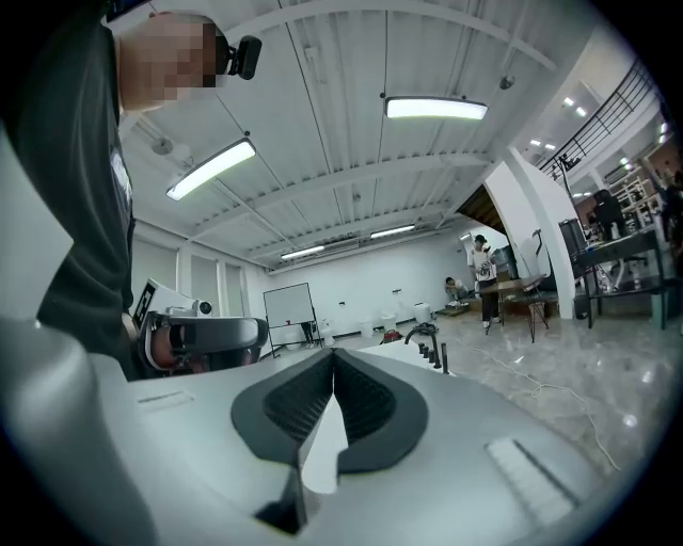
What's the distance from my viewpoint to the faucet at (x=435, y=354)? 0.89 m
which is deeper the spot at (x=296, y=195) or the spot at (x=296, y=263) The spot at (x=296, y=263)
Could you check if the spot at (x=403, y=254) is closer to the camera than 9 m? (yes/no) Yes
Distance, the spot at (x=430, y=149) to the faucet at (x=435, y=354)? 2.70 m
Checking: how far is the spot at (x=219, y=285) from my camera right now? 3.23 m
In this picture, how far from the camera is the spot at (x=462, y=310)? 3.70 m
